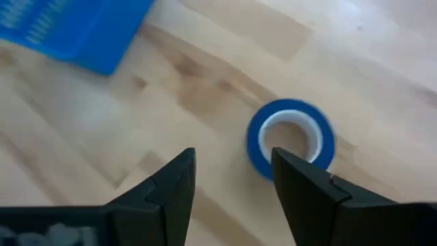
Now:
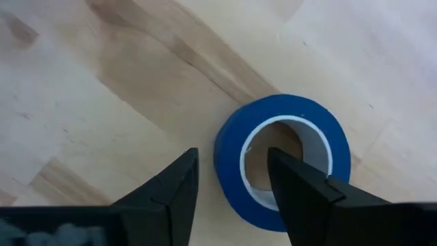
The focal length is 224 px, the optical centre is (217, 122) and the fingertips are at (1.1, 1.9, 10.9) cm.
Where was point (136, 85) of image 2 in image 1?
[198, 106]
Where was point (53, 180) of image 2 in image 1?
[150, 163]
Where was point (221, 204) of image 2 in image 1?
[251, 176]
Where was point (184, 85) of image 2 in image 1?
[226, 103]
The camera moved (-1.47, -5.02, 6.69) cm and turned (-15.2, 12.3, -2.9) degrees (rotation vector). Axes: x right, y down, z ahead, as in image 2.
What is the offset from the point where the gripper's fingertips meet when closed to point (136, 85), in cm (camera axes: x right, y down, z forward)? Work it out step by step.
Same point in image 1: (198, 106)
Lens distortion: small
Without the rotation = (198, 106) rotated by (15.2, -12.3, 2.9) degrees = (148, 39)
Disparity in y = 39 − 85 = -46 px
Pixels from centre = 39 − 122 = -83 px
Depth = (focal length × move down − pixels from centre × move ahead) ÷ disparity = (224 × (-5.02) − (-83) × 6.69) ÷ (-46) = (-1124.48 − (-555.27)) ÷ (-46) = -569.21 ÷ (-46) = 12.4 cm
Right of the camera = (x − centre x) × depth ÷ focal length = (136 − 217) × 12.4 ÷ 224 = -4.5 cm
Down from the camera = (y − centre y) × depth ÷ focal length = (85 − 122) × 12.4 ÷ 224 = -2.0 cm
From the fingertips = (right, down, depth) − fingertips = (-4.5, -2.0, 12.4) − (1.1, 1.9, 10.9) = (-5.6, -3.9, 1.5) cm
If I closed now, would that point be between the fingertips? no
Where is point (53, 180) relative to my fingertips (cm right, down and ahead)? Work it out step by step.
Same point in image 1: (150, 163)
Lens distortion: small
Without the rotation = (150, 163) rotated by (15.2, -12.3, 2.9) degrees = (93, 99)
Disparity in y = 99 − 180 = -81 px
Pixels from centre = 99 − 122 = -23 px
Depth = (focal length × move down − pixels from centre × move ahead) ÷ disparity = (224 × (-5.02) − (-23) × 6.69) ÷ (-81) = (-1124.48 − (-153.87)) ÷ (-81) = -970.61 ÷ (-81) = 12.0 cm
Right of the camera ≈ -9.0 cm
Down from the camera ≈ 3.1 cm
From the fingertips = (right, down, depth) − fingertips = (-9.0, 3.1, 12.0) − (1.1, 1.9, 10.9) = (-10.1, 1.2, 1.1) cm
If I closed now, would that point be between the fingertips? no
